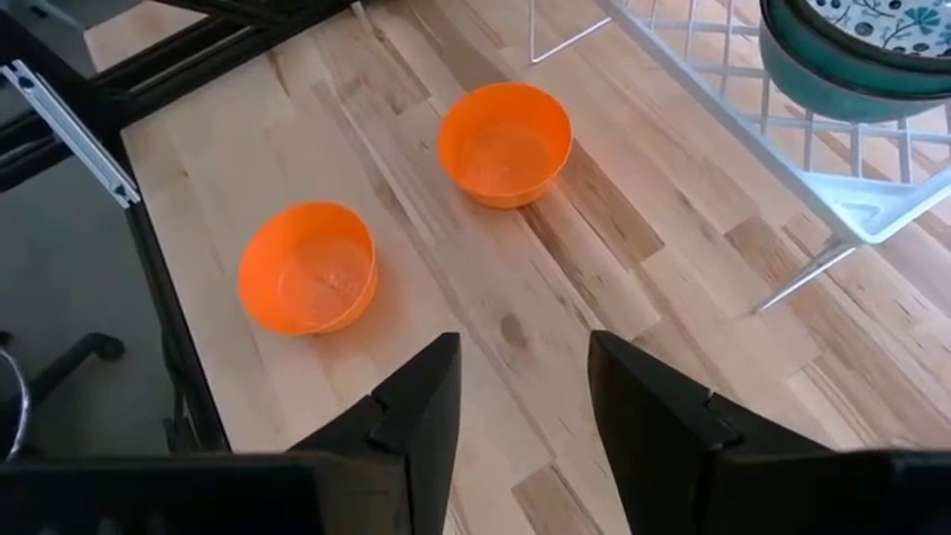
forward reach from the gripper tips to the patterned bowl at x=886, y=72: 5.2 inches
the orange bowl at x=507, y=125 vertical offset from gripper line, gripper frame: 0.8 inches up
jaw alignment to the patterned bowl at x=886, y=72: 6.6 inches right, then 2.5 inches up
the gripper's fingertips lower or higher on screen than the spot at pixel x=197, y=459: higher
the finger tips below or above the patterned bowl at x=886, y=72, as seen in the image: below
